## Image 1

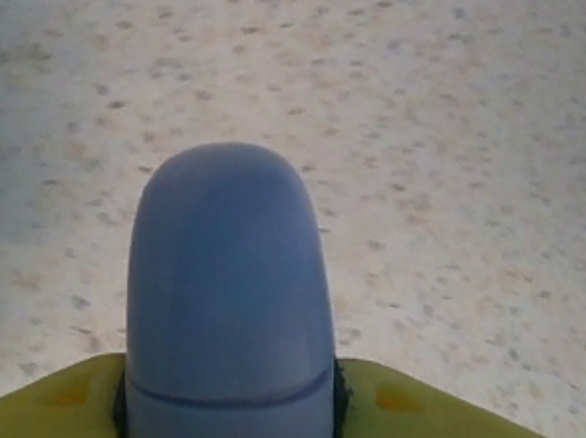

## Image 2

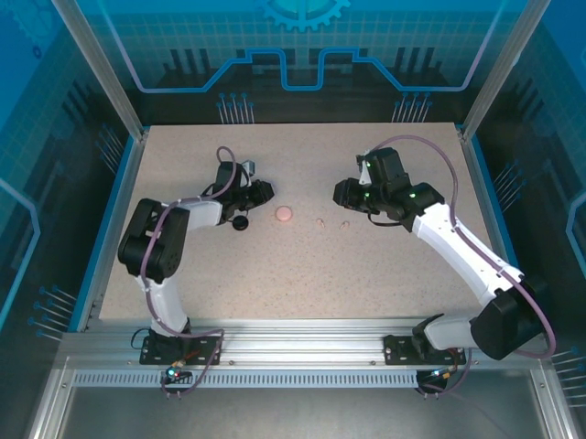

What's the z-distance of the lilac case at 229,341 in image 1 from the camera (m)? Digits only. 0.073
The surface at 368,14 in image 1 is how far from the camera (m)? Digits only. 0.208
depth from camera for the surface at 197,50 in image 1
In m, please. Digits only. 0.165
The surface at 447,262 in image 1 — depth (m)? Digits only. 0.226
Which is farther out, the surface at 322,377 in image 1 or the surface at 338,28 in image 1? surface at 338,28 in image 1
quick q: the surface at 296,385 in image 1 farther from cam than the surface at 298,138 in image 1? no
